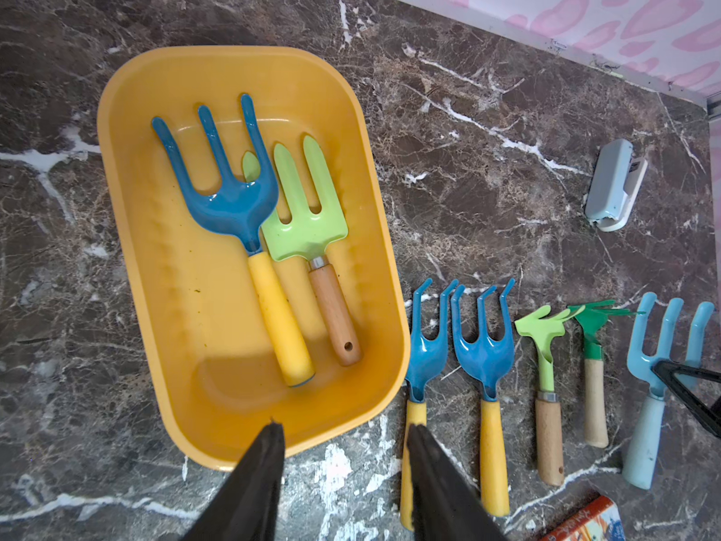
the wooden handle at [306, 225] lateral displacement from the fingertips: left 3.4 centimetres
TCP to the yellow handle at [281, 320] along tool axis: 13.1 centimetres
jaw tips to the yellow-orange storage box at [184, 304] forward along the approach axis: 13.0 centimetres
fingertips to the wooden handle at [306, 225] along approach axis: 18.2 centimetres
the yellow-orange storage box offset from gripper (L/R): left 12.1 centimetres
the wooden handle at [306, 225] vert. offset from the gripper axis, wrist cam: up 0.3 centimetres
